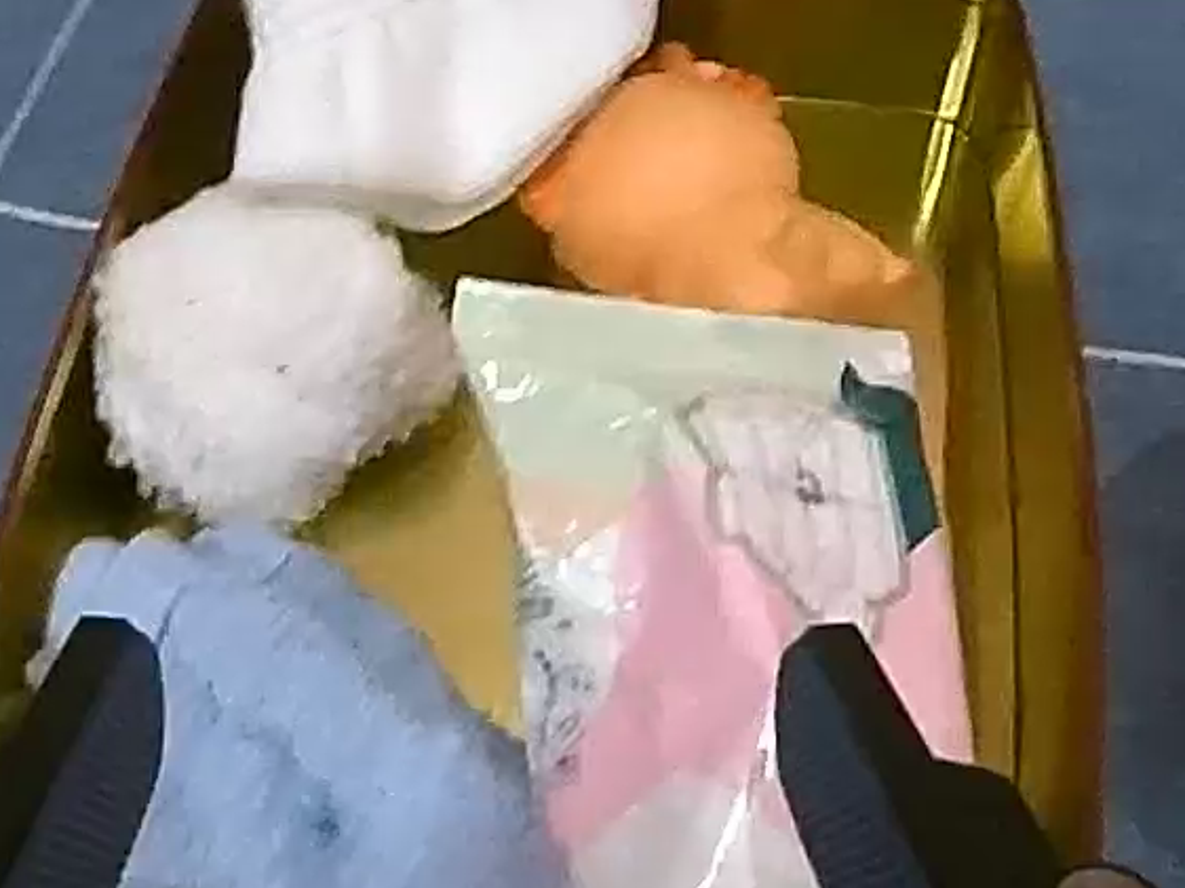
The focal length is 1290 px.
Would lifting the fluffy white ball at (270, 346) straight up in the picture leave it on the right side of the image?
Answer:
No
In standard image pixel coordinates, would the check x(the small orange doll at (669, 195)) > x(the fluffy white ball at (270, 346)) pass?
Answer:
Yes
To push the light blue cloth at (340, 823) off the farther of the photo's left and right edges, which side of it do I poke, left or right?
Answer:
Left
